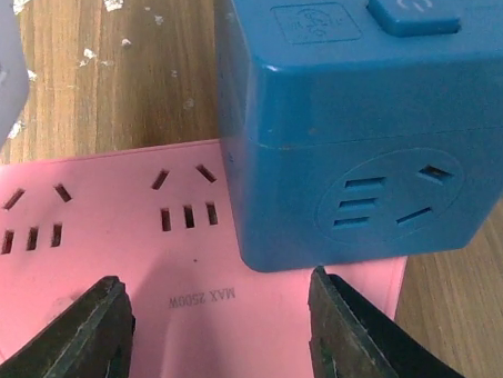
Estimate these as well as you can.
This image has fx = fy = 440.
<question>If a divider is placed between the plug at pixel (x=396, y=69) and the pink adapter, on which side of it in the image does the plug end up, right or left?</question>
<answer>Right</answer>
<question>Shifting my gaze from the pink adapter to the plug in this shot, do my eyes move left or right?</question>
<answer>Right</answer>
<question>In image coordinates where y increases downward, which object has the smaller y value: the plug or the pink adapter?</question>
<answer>The plug</answer>
